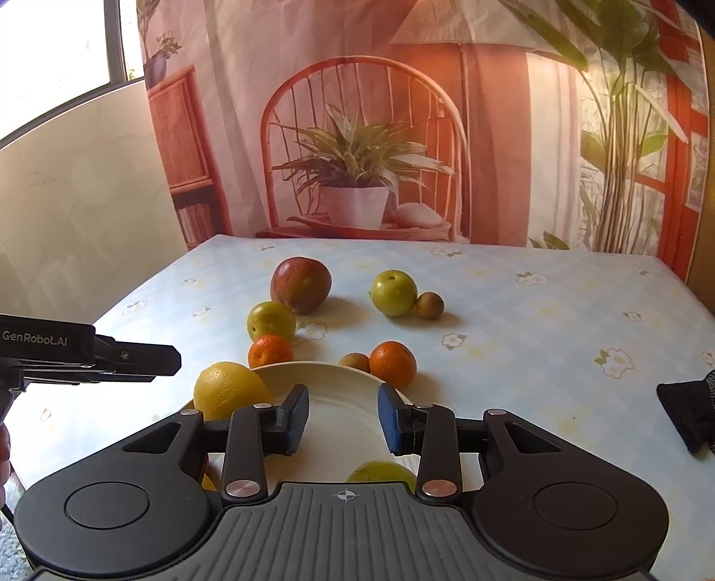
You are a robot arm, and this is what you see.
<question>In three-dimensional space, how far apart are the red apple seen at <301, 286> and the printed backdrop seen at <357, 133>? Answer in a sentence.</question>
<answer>The distance of the red apple seen at <301, 286> from the printed backdrop seen at <357, 133> is about 14.1 in.</answer>
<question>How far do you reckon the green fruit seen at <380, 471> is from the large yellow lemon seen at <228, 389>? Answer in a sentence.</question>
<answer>The green fruit seen at <380, 471> and the large yellow lemon seen at <228, 389> are 4.4 in apart.</answer>
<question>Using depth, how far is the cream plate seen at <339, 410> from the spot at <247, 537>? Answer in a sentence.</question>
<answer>Measured point to point, the cream plate seen at <339, 410> and the spot at <247, 537> are 7.9 in apart.</answer>
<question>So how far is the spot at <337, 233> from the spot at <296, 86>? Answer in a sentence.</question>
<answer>Measured in 3D, the distance from the spot at <337, 233> to the spot at <296, 86> is 12.3 in.</answer>
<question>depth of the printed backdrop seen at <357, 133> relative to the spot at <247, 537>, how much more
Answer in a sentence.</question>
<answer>Relative to the spot at <247, 537>, the printed backdrop seen at <357, 133> is further back by 19.5 in.</answer>
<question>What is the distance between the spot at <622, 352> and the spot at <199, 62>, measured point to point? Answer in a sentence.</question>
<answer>As the crow flies, the spot at <622, 352> to the spot at <199, 62> is 34.3 in.</answer>
